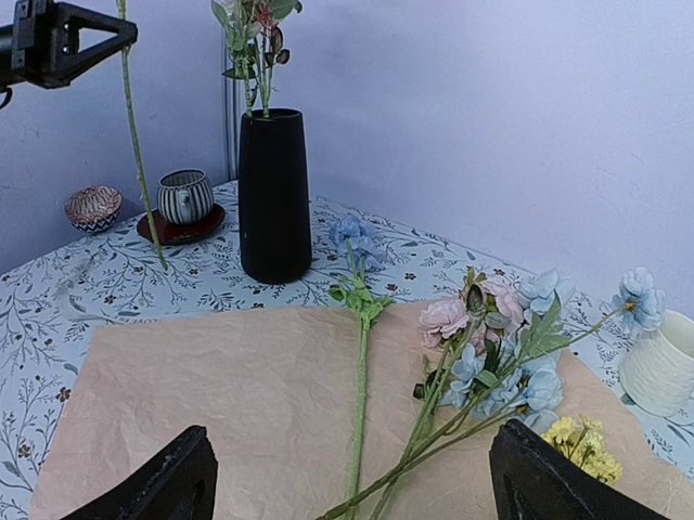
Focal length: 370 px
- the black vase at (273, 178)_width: 3 in
